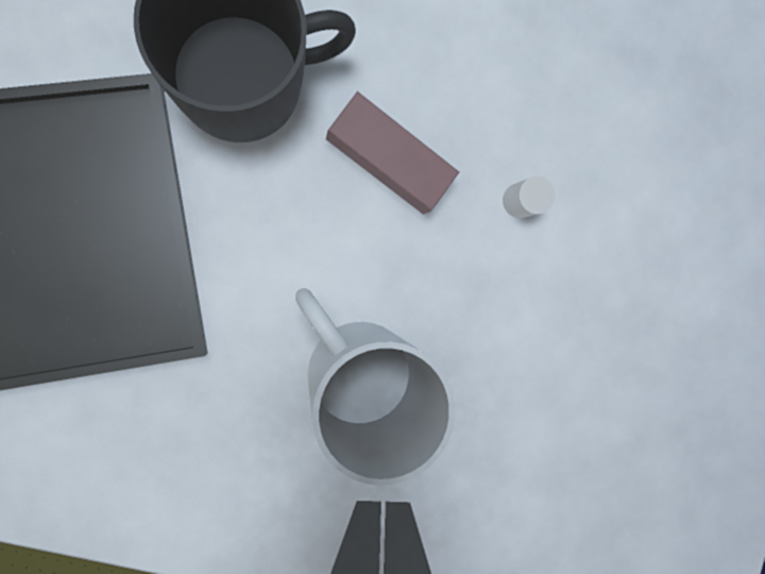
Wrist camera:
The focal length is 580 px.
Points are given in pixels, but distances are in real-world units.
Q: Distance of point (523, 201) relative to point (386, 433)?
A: about 170 mm
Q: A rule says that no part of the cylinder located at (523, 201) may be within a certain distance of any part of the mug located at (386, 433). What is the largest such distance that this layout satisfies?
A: about 115 mm
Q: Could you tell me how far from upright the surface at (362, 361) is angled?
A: about 90°
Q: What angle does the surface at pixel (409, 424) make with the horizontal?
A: about 90°
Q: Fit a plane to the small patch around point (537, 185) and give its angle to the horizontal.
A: about 0°
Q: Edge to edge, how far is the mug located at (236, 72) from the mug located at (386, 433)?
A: about 96 mm
